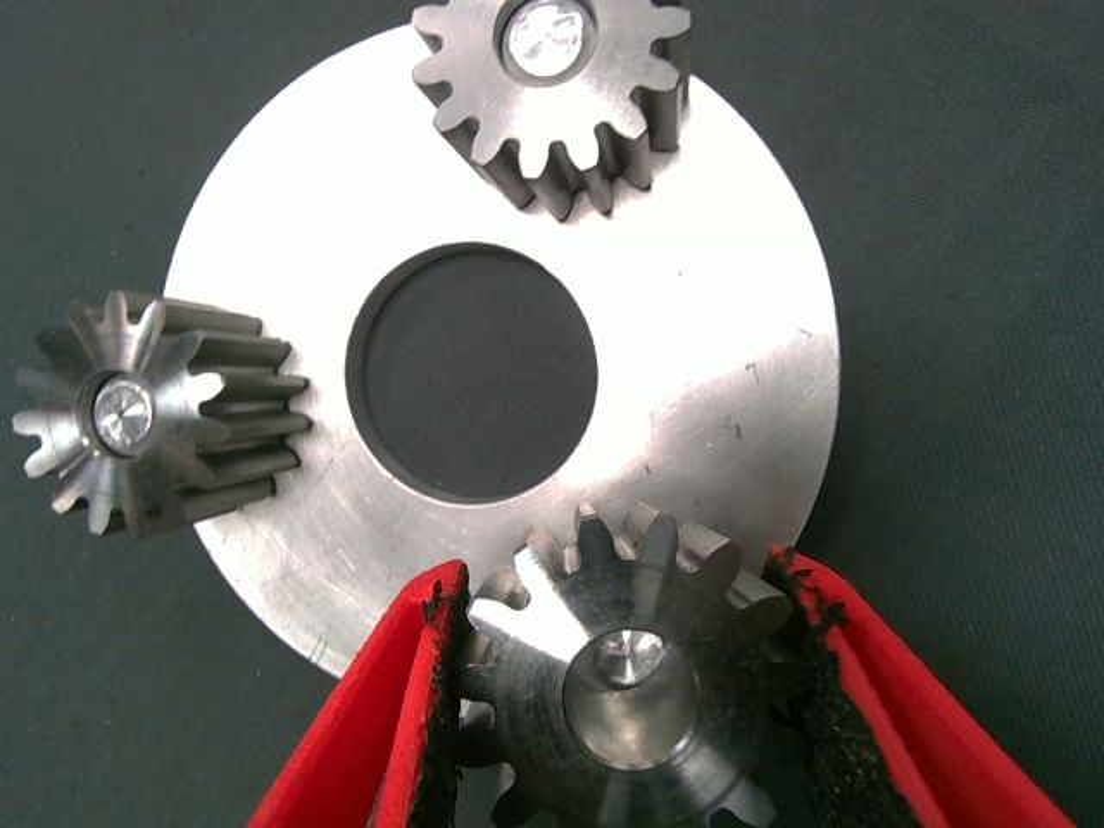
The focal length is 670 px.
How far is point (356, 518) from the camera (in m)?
0.138
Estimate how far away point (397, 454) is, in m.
0.142
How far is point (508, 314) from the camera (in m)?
0.137
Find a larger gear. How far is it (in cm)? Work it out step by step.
Location: (554, 94)
Endpoints: (439, 109), (682, 109)
Span in the image = 682 − 439 = 243 px
Actual span ≈ 3.9 cm
Depth = focal length × actual span ÷ span in the image = 670 × 3.9 ÷ 243 = 10.8 cm
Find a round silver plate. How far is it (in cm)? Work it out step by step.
Location: (699, 288)
Endpoints: (289, 372), (813, 234)
Span in the image = √((813 − 289)² + (372 − 234)²) = 542 px
Actual span ≈ 10.8 cm
Depth = focal length × actual span ÷ span in the image = 670 × 10.8 ÷ 542 = 13.4 cm
